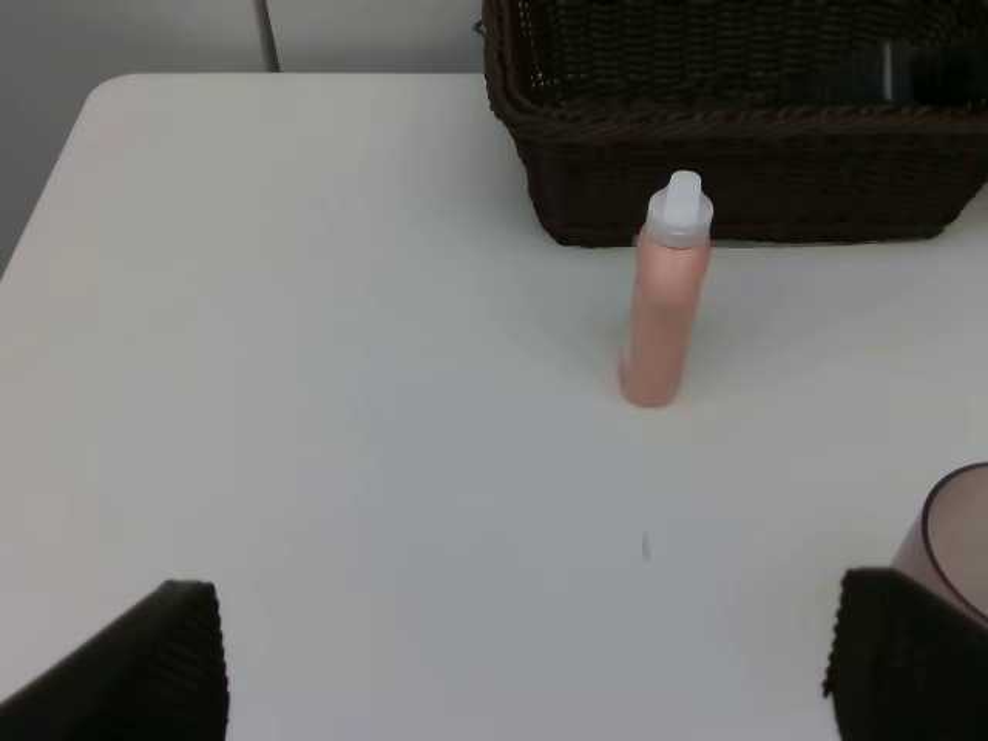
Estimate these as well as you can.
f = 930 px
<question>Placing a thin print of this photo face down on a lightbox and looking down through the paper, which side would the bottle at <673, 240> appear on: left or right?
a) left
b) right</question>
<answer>a</answer>
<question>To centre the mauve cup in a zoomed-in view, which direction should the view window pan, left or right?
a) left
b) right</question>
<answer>b</answer>
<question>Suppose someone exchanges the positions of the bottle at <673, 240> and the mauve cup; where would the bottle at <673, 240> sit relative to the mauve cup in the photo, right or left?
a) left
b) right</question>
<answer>b</answer>
